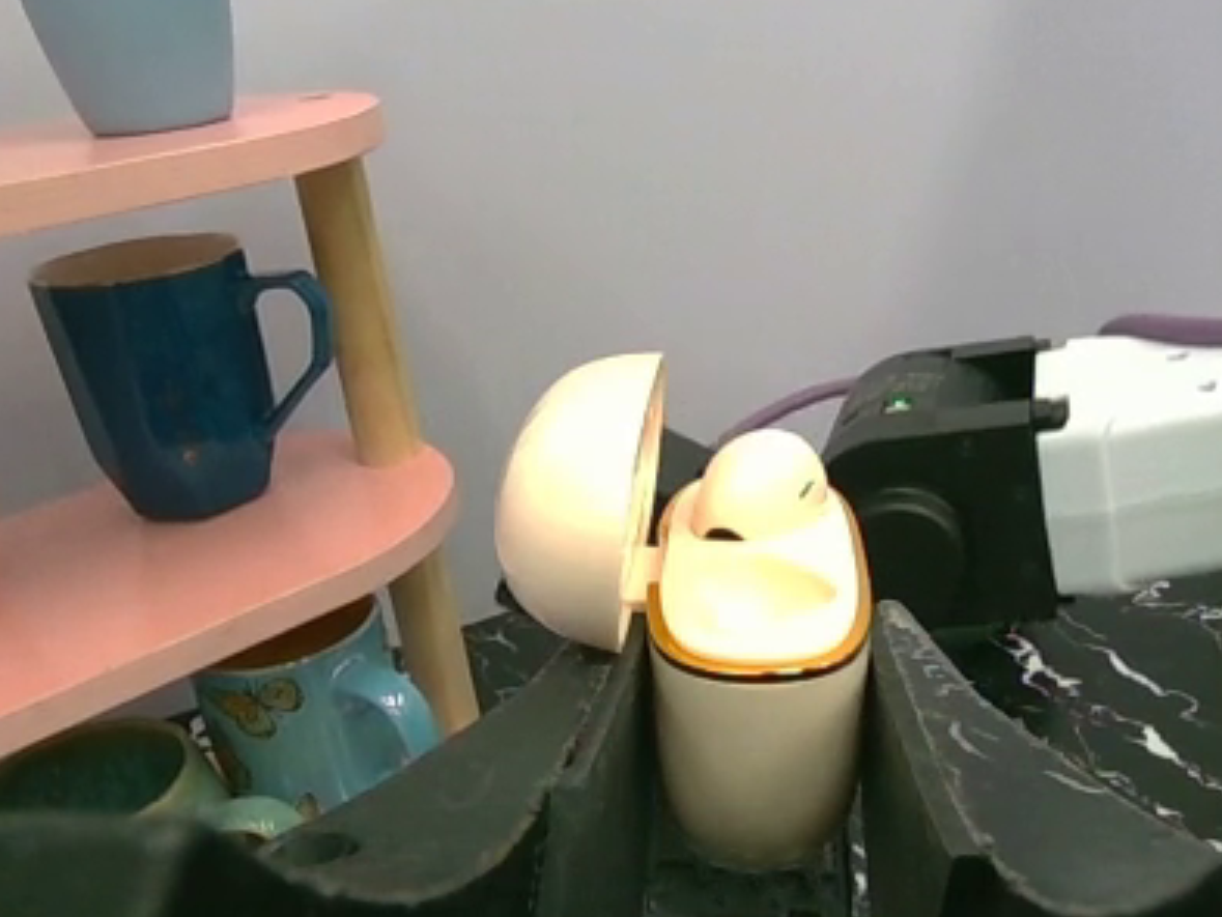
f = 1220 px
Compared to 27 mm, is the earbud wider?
no
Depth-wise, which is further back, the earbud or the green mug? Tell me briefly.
That's the green mug.
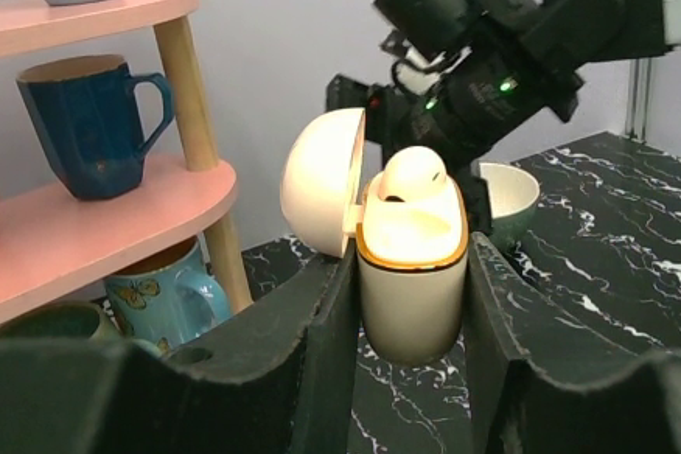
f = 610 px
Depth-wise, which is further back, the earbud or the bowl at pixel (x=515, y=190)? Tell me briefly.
That's the bowl.
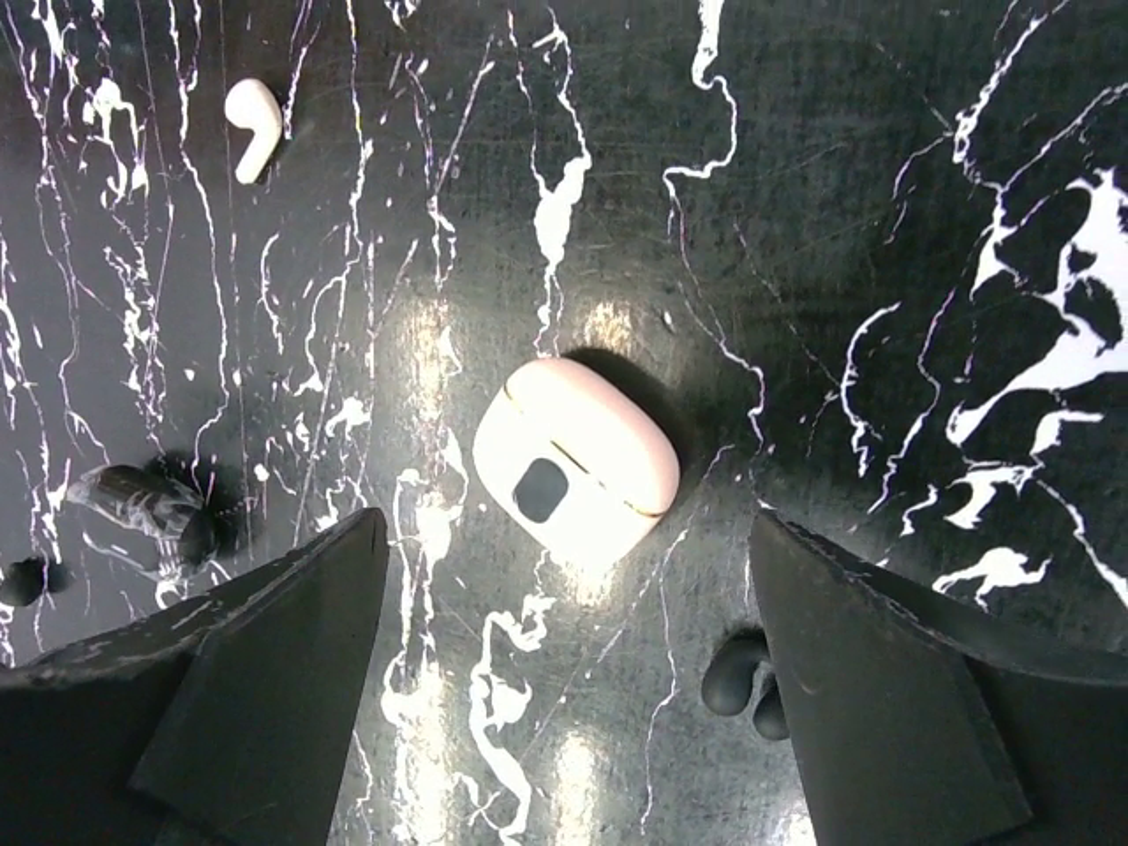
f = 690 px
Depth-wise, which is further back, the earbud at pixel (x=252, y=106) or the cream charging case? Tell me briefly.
That's the earbud.
